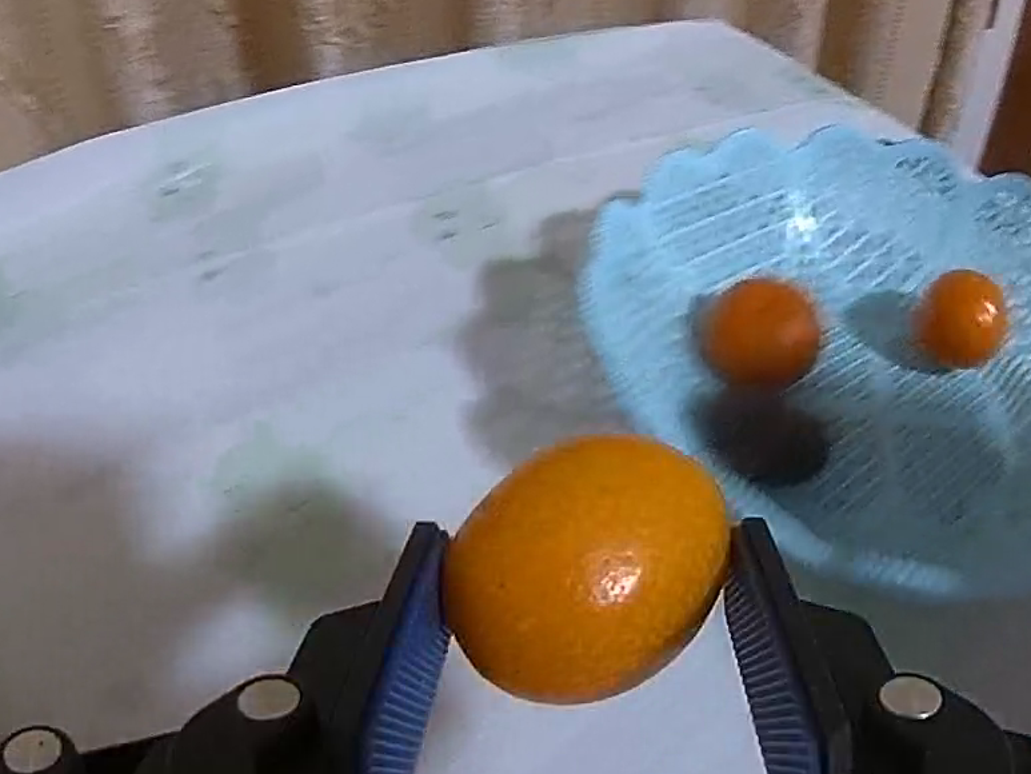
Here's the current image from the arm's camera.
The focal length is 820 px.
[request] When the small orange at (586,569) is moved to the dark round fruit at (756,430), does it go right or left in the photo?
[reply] right
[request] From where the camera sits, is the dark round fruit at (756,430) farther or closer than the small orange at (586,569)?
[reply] farther
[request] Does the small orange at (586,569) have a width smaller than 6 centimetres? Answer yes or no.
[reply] yes
